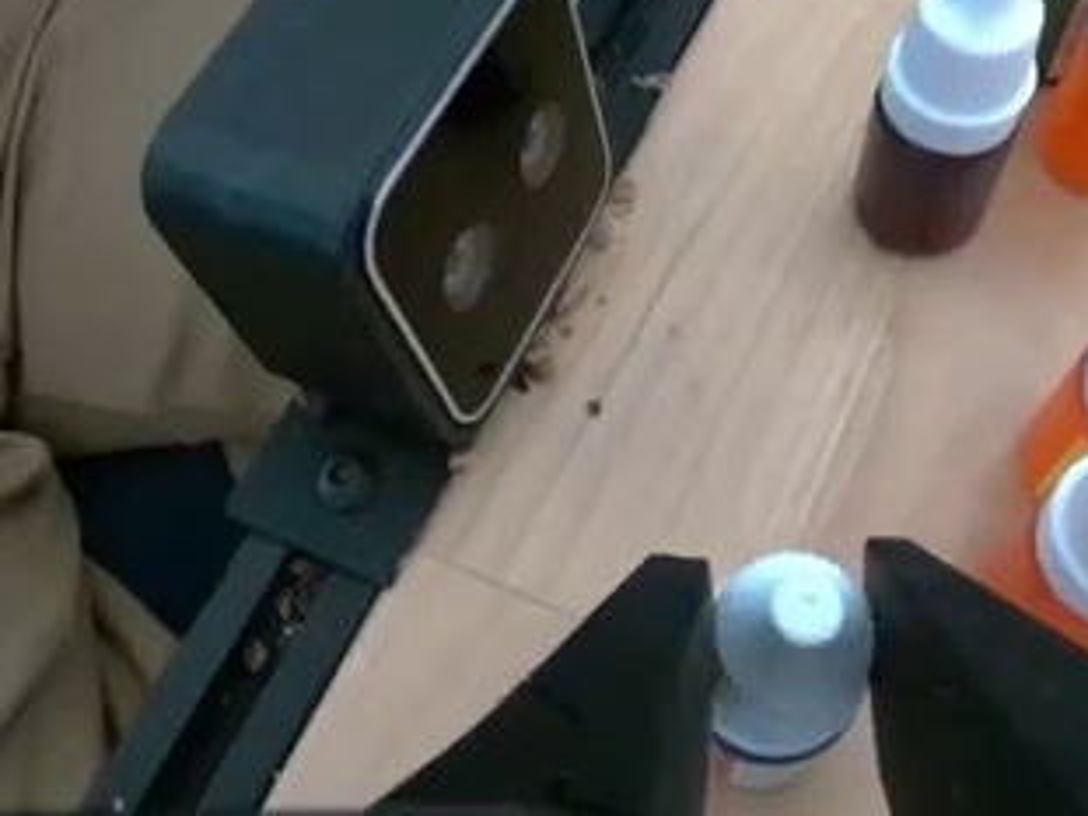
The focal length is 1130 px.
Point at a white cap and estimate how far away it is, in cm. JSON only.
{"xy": [963, 50], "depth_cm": 12.5}
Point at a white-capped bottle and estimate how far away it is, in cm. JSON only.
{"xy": [792, 604], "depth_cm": 10.0}
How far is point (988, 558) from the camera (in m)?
0.141
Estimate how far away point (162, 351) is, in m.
0.346
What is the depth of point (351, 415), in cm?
14.4
